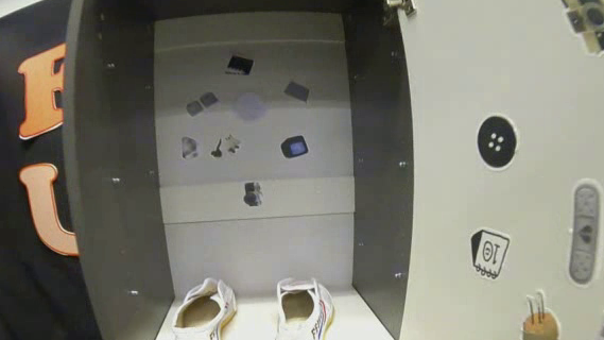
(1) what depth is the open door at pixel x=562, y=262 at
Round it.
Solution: 0.15 meters
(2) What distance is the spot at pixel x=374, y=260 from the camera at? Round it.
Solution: 0.53 meters
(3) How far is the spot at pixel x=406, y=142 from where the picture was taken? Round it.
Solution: 0.41 meters
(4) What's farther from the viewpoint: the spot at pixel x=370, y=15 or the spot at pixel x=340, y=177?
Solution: The spot at pixel x=340, y=177
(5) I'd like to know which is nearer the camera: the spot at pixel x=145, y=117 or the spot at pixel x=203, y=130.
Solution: The spot at pixel x=145, y=117
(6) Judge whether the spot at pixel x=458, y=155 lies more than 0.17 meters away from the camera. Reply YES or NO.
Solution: YES
